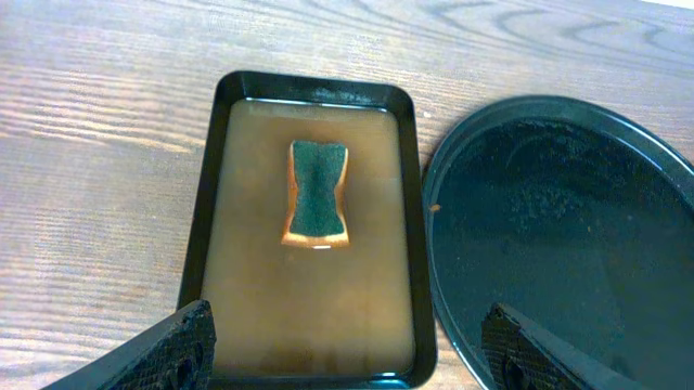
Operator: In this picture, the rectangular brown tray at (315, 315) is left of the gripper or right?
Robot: left
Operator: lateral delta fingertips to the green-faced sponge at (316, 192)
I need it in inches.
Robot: 1.1 left
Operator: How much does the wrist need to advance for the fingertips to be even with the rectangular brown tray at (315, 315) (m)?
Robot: 0.144
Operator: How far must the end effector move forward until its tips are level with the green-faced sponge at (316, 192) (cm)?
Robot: 20.0
